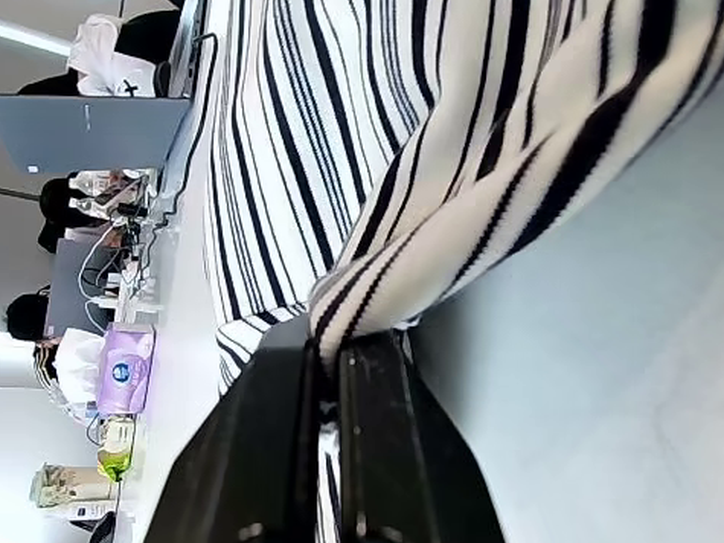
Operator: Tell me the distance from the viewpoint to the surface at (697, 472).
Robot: 3.1 in
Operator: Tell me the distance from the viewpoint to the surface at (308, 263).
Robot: 6.9 in
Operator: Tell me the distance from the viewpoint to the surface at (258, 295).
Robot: 8.2 in
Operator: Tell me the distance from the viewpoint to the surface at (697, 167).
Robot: 3.4 in
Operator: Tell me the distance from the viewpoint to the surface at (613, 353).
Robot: 3.6 in
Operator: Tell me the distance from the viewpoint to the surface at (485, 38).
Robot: 4.5 in
